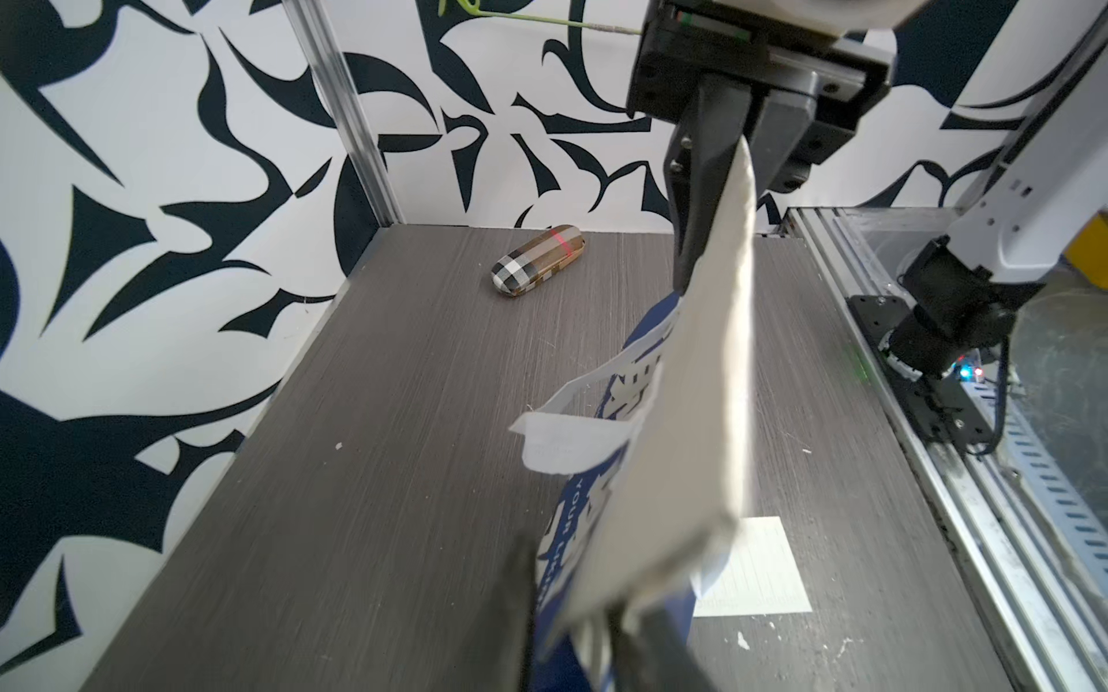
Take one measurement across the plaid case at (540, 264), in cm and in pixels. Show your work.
Actual span ≈ 5.9 cm
Opposite edges: (527, 242), (549, 277)
Span in pixels = sqrt((549 - 527)^2 + (277 - 242)^2) = 41 px
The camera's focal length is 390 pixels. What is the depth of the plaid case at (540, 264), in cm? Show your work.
Distance from the camera = focal length * actual span / span in pixels = 390 * 5.9 / 41 = 56.1 cm
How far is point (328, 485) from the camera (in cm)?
39.5
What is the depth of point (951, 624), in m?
0.31
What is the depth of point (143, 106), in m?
0.35
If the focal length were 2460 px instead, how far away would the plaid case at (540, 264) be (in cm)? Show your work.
Distance from the camera = focal length * actual span / span in pixels = 2460 * 5.9 / 41 = 354.0 cm
